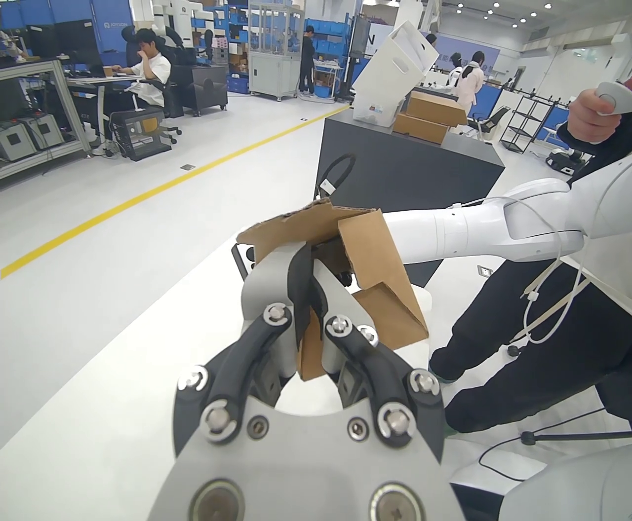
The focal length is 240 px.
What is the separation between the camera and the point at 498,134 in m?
5.061

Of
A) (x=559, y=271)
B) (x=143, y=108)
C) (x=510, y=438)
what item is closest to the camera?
(x=559, y=271)

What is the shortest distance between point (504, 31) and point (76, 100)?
26.718 feet

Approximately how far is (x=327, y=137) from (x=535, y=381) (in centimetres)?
112.6

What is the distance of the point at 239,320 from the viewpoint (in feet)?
1.696

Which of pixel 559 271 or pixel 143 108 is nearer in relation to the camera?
pixel 559 271

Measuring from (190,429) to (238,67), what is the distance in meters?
8.556

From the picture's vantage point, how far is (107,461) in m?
0.319

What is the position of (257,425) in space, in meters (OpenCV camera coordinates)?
(-0.014, 0.046, 0.066)

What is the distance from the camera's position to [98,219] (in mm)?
1681

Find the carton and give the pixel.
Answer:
(380, 277)

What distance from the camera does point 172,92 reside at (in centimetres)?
331.8

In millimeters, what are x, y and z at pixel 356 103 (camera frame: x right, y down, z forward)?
(214, -711, 1027)

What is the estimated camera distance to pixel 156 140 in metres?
2.548

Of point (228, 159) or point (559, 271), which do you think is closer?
point (559, 271)

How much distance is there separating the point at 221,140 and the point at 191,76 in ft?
4.311

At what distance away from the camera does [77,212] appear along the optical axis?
1.694 m

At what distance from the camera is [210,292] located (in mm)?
561
